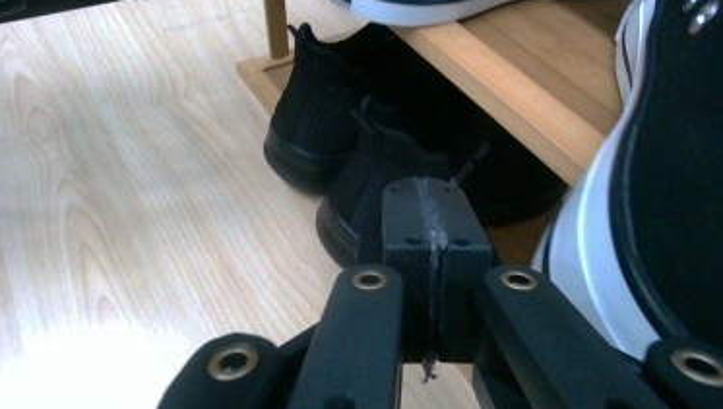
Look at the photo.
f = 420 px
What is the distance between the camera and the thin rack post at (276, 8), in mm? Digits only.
397
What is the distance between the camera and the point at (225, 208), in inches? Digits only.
13.4
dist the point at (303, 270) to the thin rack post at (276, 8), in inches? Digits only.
9.9
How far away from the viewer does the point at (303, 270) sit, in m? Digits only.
0.315
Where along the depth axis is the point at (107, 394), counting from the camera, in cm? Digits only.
25.8
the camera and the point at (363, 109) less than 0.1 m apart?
no
